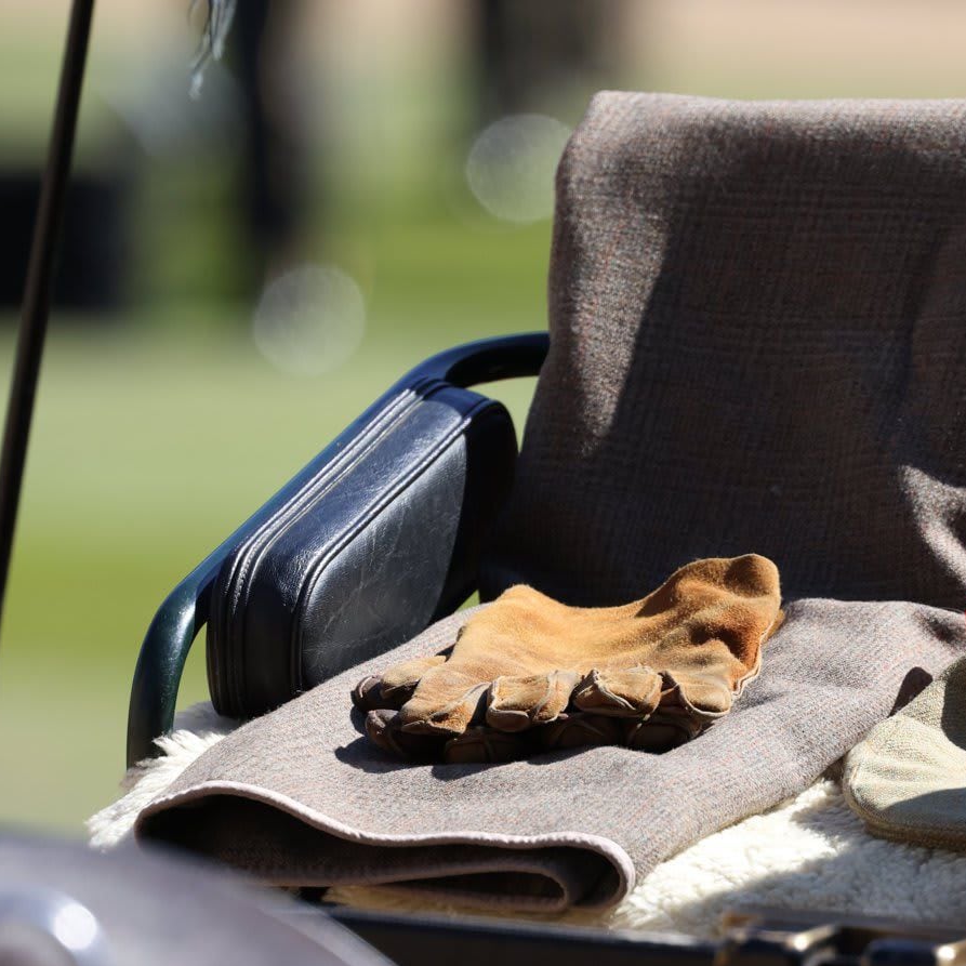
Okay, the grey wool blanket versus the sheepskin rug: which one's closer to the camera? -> the sheepskin rug
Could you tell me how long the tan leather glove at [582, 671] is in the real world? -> ~0.23m
